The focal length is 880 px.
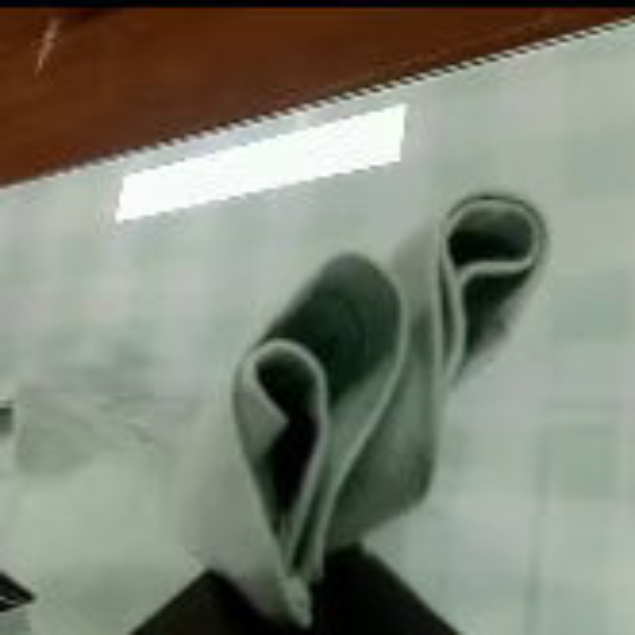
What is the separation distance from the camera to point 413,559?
43.4cm

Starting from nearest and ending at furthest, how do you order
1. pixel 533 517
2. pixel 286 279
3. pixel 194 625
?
pixel 194 625 < pixel 533 517 < pixel 286 279

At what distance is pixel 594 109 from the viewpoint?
1.500 feet

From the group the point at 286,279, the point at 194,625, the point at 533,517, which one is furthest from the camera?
the point at 286,279

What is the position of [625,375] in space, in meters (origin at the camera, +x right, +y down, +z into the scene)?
(0.140, 0.026, 0.406)

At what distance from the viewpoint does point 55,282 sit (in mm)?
667

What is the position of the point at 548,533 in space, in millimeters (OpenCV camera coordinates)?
(106, 99, 403)

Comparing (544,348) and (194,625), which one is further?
(544,348)

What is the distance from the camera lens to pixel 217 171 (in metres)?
0.603

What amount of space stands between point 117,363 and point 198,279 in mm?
83

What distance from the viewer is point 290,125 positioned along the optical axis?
0.579 m

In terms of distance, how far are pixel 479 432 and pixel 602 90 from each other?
0.183 m

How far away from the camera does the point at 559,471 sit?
40.8cm

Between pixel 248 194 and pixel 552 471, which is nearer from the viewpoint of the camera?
pixel 552 471

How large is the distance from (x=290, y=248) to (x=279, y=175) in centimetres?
5.5

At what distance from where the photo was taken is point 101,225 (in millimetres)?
656

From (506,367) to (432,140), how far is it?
145 millimetres

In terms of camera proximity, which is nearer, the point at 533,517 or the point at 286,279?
the point at 533,517

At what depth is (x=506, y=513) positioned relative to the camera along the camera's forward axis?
41.6 centimetres

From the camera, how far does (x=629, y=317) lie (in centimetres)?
41.4

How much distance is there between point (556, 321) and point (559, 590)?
127mm

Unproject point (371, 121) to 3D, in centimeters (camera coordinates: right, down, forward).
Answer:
(3.2, -11.7, 54.0)

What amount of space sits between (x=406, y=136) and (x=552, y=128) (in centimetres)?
8.8
